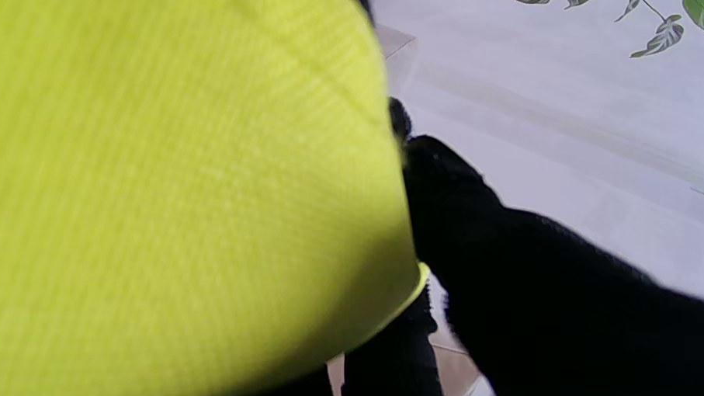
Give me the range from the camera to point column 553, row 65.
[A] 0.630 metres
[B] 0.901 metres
[A] 0.630 metres

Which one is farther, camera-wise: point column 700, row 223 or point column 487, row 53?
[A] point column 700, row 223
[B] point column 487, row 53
[B] point column 487, row 53

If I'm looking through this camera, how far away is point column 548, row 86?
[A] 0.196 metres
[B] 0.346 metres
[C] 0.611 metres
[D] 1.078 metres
[C] 0.611 metres

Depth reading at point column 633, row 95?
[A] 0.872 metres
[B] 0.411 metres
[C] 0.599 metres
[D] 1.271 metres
[C] 0.599 metres

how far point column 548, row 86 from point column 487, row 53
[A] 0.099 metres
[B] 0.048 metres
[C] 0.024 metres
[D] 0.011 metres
[A] 0.099 metres

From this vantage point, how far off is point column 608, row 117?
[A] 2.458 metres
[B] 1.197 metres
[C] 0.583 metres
[C] 0.583 metres

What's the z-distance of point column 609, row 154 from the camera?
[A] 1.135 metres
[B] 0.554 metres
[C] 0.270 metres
[B] 0.554 metres

